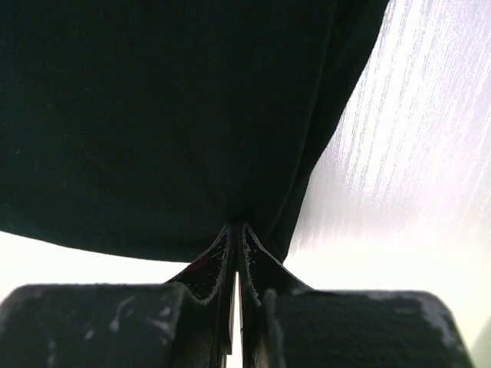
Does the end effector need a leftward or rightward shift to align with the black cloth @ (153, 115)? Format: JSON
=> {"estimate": "left"}
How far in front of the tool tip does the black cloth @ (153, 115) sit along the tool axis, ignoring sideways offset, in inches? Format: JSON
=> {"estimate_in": 0.7}
